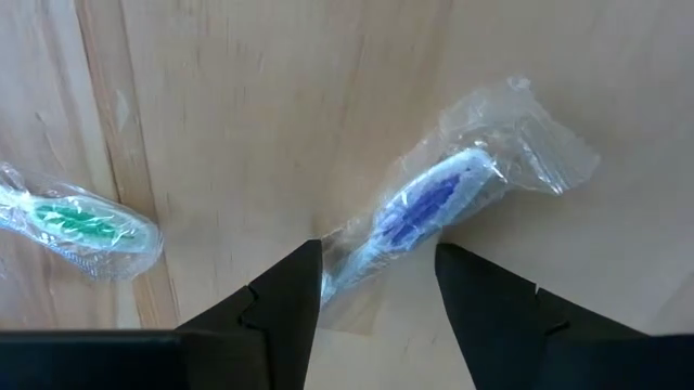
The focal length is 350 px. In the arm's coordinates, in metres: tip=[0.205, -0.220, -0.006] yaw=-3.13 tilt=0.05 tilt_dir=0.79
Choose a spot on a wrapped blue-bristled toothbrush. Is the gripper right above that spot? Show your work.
Wrapped blue-bristled toothbrush: at (423, 206)
Where the gripper would land: (381, 258)
Offset right in the picture ≈ 0.010 m
Offset up in the picture ≈ 0.022 m
Picture right, in the arm's axes = (cos(yaw), sin(yaw)) = (cos(-3.13), sin(-3.13)) = (-1.000, -0.012)
Picture up, in the arm's axes = (-sin(yaw), cos(yaw)) = (0.012, -1.000)
Move = offset right × picture right + offset up × picture up = 0.010 × (-1.000, -0.012) + 0.022 × (0.012, -1.000) = (-0.010, -0.022) m
Goal = tip + move = (0.205, -0.220) + (-0.010, -0.022) = (0.195, -0.242) m
Distance to move = √((-0.010)² + (-0.022)²) = 0.024 m
Lined up (within 0.02 m)? 0.024 ≥ 0.02, so no
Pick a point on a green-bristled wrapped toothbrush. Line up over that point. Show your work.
Green-bristled wrapped toothbrush: at (76, 222)
Where the gripper would land: (381, 258)
Offset right in the picture ≈ -0.093 m
Offset up in the picture ≈ 0.013 m
Picture right, in the arm's axes = (cos(yaw), sin(yaw)) = (cos(-3.13), sin(-3.13)) = (-1.000, -0.012)
Picture up, in the arm's axes = (-sin(yaw), cos(yaw)) = (0.012, -1.000)
Move = offset right × picture right + offset up × picture up = -0.093 × (-1.000, -0.012) + 0.013 × (0.012, -1.000) = (0.093, -0.012) m
Goal = tip + move = (0.205, -0.220) + (0.093, -0.012) = (0.298, -0.232) m
Distance to move = √(0.093² + (-0.012)²) = 0.094 m
Lined up to begin with (within 0.02 m)? 0.094 ≥ 0.02, so no
